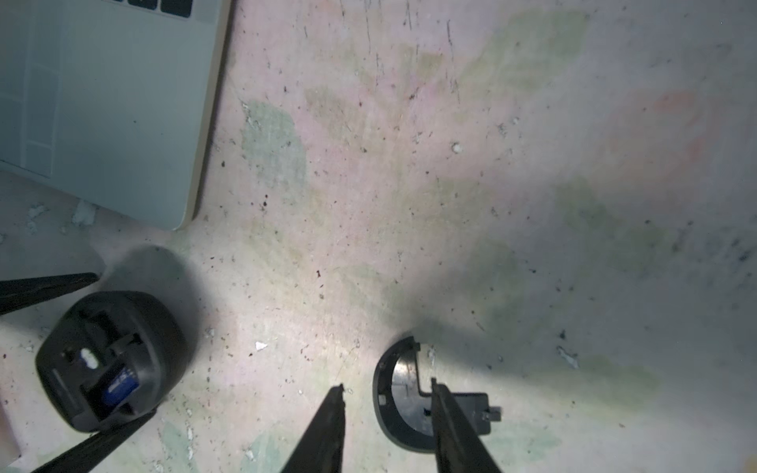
Q1. Would a move to the left bring the gripper in line with the laptop? (Y/N)
A1. Y

Q2. How far is the laptop in front of your fingers, counting only the gripper's forward direction?
A2. 9.9 cm

Q3. For pointing straight at the laptop, is the needed shift up or down in the camera frame?
A3. up

